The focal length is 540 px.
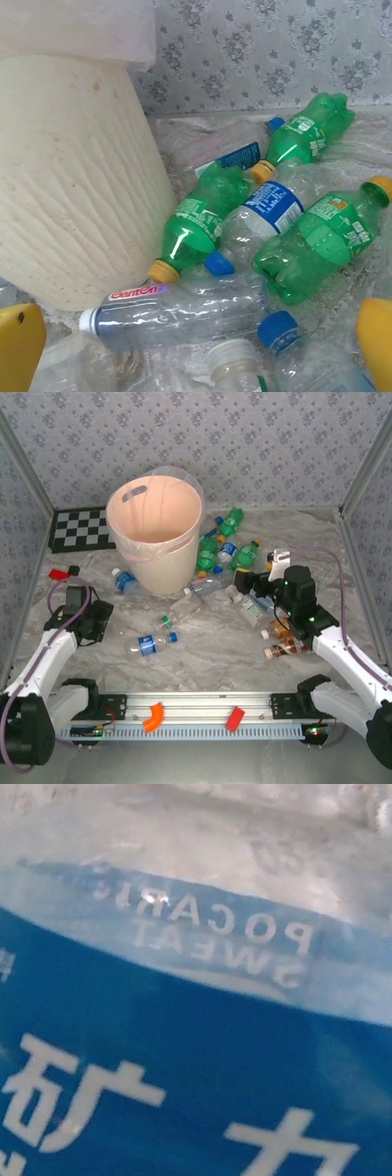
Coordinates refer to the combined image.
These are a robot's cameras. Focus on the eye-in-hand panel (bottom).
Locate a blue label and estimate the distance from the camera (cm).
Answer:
[220, 1060], 5.6 cm

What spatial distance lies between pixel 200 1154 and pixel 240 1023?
0.046 ft

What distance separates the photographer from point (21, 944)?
0.203 ft

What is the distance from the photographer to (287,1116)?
57mm

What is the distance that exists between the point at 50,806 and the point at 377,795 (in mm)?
112

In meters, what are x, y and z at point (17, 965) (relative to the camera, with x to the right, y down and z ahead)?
(-0.021, -0.002, 0.061)

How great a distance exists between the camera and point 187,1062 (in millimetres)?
55

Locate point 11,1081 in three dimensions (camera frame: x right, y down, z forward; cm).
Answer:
(-2.0, 1.1, 5.7)

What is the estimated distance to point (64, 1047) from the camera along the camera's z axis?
56 mm

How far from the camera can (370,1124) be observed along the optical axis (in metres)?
0.060

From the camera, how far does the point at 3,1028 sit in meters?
0.058

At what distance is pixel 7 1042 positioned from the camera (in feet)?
0.190

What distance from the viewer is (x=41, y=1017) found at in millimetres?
57
